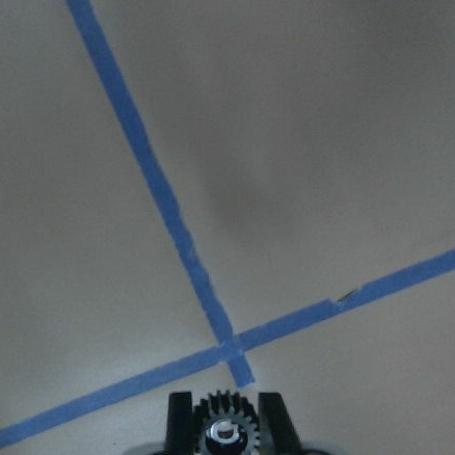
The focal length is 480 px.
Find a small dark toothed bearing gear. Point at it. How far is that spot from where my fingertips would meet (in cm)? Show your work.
Where the fingertips would meet: pixel (224, 423), depth ≈ 16.0 cm
Small dark toothed bearing gear: pixel (224, 418), depth ≈ 14.7 cm
Forward = object depth - fingertip depth = 14.7 - 16.0 = -1.3 cm
Right of the fingertips ≈ -0.1 cm
Down from the fingertips ≈ -0.6 cm
Straight-line distance = √(forward² + right² + down²) = √((-1.3)² + (-0.1)² + (-0.6)²) = 1.4 cm
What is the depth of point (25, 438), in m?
0.254
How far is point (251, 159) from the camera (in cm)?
22.6
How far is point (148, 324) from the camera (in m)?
0.241
